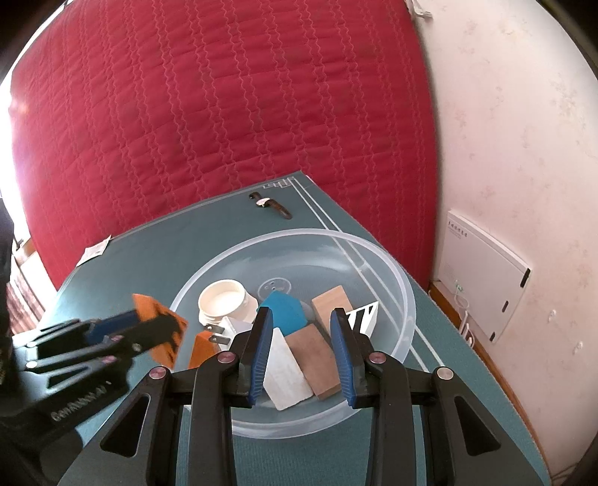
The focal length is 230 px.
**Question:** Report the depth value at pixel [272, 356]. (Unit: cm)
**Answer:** About 15.1cm.

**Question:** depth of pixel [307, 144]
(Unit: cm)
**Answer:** About 58.8cm.

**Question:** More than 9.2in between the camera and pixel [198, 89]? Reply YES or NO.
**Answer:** YES.

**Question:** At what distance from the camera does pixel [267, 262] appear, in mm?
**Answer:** About 280mm.

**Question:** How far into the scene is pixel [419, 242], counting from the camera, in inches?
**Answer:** About 32.6in.

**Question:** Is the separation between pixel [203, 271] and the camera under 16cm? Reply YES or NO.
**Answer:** NO.

